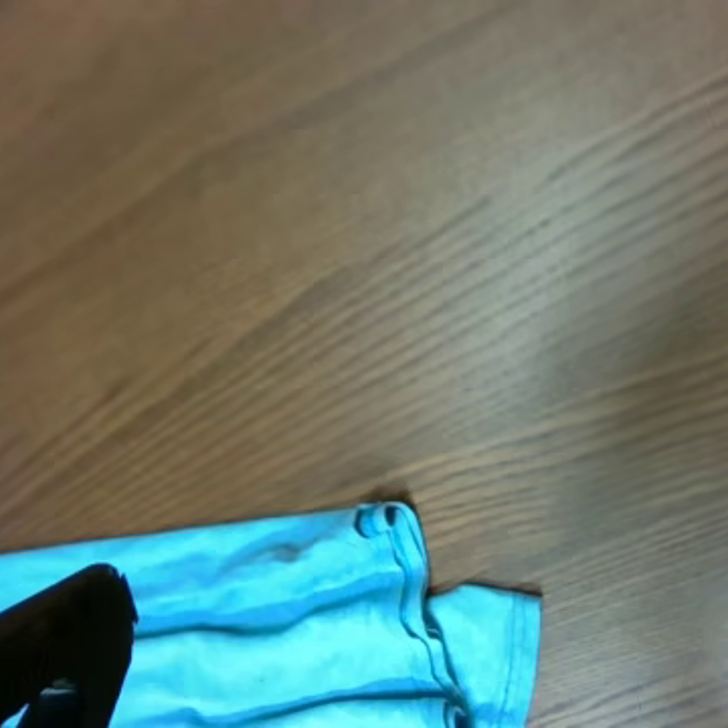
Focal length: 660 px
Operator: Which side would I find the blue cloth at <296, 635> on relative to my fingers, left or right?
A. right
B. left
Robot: B.
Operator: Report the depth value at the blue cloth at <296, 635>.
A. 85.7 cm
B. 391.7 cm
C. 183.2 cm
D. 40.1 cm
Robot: D.
